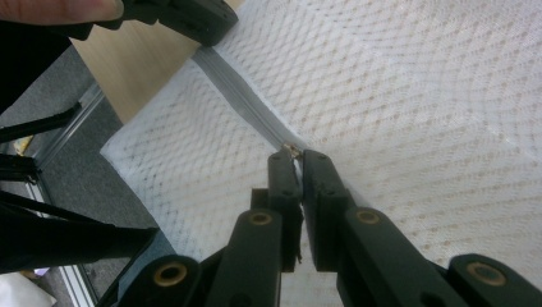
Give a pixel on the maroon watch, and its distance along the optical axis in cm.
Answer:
I can't find the maroon watch in this picture.
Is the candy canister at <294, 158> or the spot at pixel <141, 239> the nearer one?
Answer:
No candy canister in view, so I can't say.
Find the zipper and give the pixel.
Answer:
<235, 90>
Find the distance between the spot at pixel <26, 166> and the spot at pixel <384, 236>.
Answer:
136.9 cm
